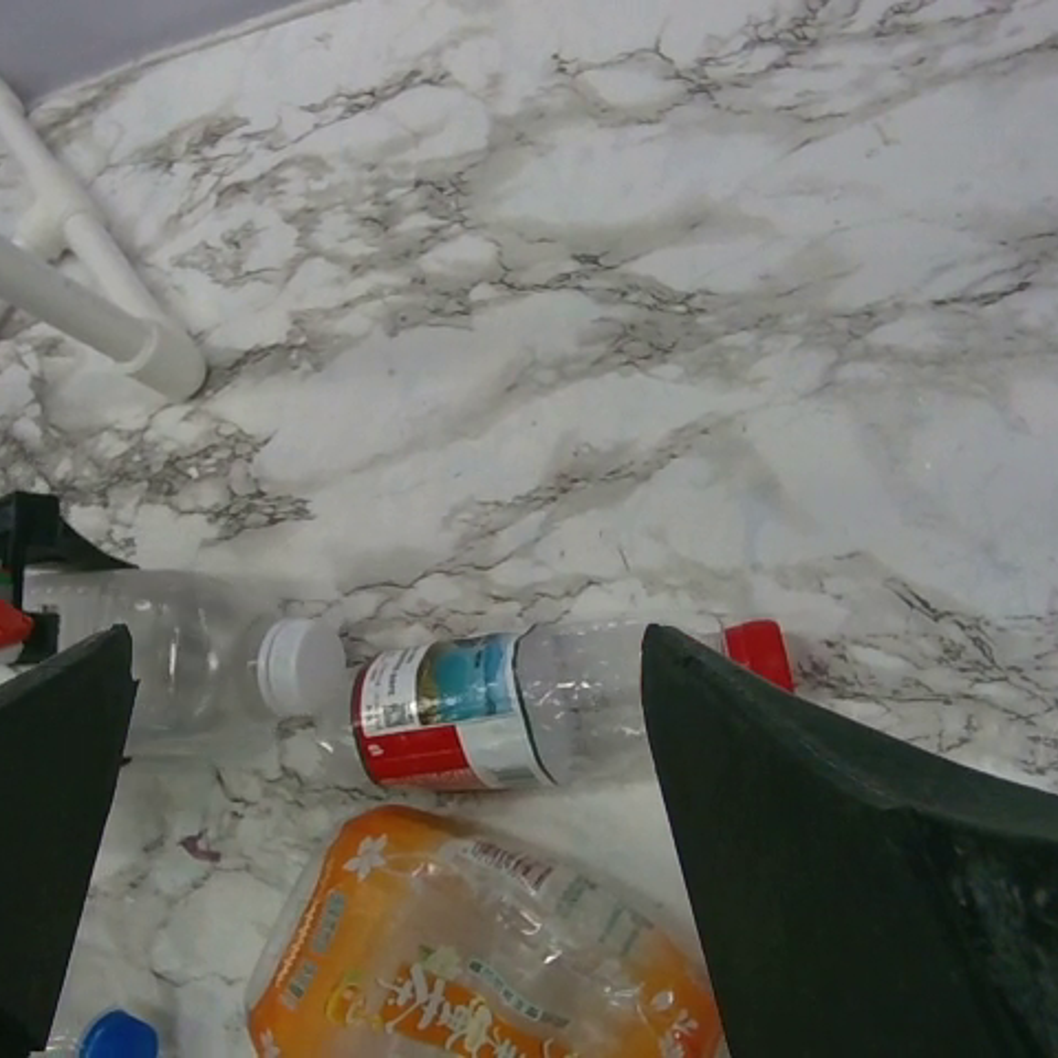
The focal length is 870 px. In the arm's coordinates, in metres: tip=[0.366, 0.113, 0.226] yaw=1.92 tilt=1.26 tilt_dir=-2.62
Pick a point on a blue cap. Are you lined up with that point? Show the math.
Blue cap: at (117, 1026)
Spot straight below the gripper: (672, 754)
Error right in the image ≈ -0.239 m
Error up in the image ≈ -0.104 m
Image right, in the arm's axes = (cos(yaw), sin(yaw)) = (cos(1.92), sin(1.92)) = (-0.342, 0.940)
Image up, in the arm's axes = (-sin(yaw), cos(yaw)) = (-0.940, -0.342)
Move = error right × image right + error up × image up = -0.239 × (-0.342, 0.940) + (-0.104) × (-0.940, -0.342) = (0.179, -0.189) m
Target = tip + move = (0.366, 0.113) + (0.179, -0.189) = (0.545, -0.076) m
Distance to move = √(0.179² + (-0.189)²) = 0.260 m
Lined up (within 0.02 m)? 0.260 ≥ 0.02, so no
